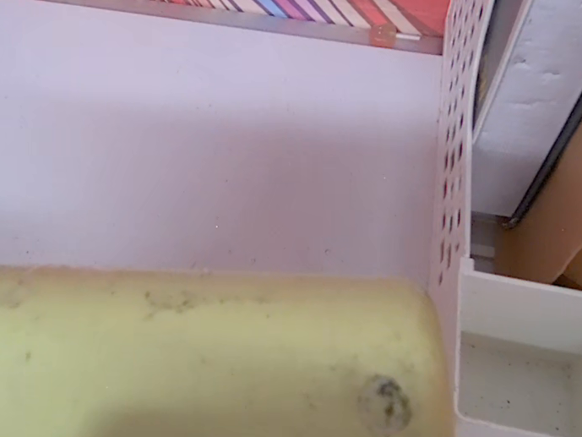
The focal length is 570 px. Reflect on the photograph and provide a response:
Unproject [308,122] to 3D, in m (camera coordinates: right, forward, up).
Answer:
(0.012, 0.432, 0.069)

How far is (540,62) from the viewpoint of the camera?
27.0cm

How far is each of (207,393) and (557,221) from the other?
26.4 cm

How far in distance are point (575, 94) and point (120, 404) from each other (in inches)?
10.26

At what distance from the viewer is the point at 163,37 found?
1.565 ft

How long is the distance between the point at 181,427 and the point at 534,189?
0.296 meters

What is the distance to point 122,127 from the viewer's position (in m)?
0.433

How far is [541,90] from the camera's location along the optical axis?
283mm

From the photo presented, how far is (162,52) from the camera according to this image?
18.50 inches

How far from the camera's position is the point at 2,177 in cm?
41.4

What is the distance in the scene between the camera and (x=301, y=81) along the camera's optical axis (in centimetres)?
45.0

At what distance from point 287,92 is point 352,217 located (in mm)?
115

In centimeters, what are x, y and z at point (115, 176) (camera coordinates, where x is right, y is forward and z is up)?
(-13.0, 41.2, 3.0)

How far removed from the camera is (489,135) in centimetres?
31.4

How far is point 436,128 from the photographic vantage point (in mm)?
432

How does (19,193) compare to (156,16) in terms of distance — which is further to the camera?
(156,16)

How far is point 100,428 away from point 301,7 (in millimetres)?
441

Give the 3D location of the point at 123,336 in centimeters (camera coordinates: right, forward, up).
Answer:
(-3.2, 10.8, -2.0)

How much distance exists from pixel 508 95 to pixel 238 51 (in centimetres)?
24.8
